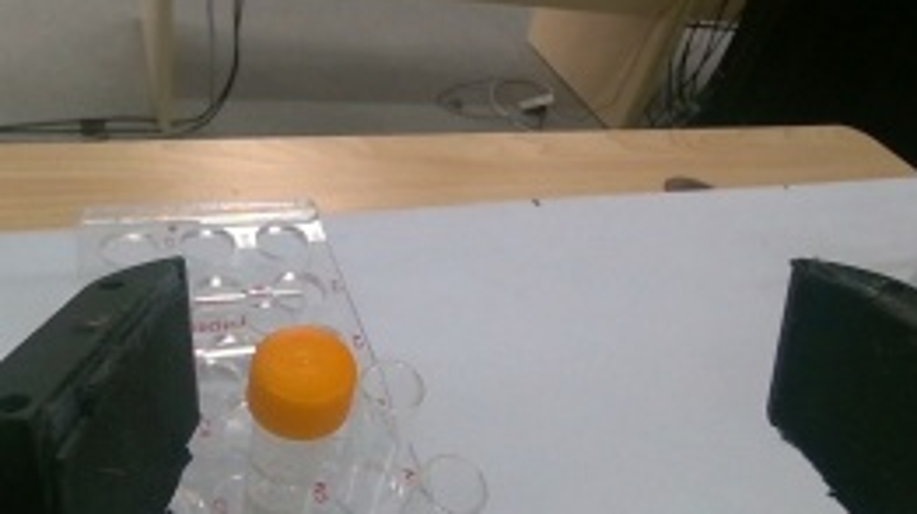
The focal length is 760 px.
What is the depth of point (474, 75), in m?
2.104
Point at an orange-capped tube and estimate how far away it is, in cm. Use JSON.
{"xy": [299, 386], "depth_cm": 14.3}
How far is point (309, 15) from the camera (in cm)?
218.1
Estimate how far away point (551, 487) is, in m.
0.287
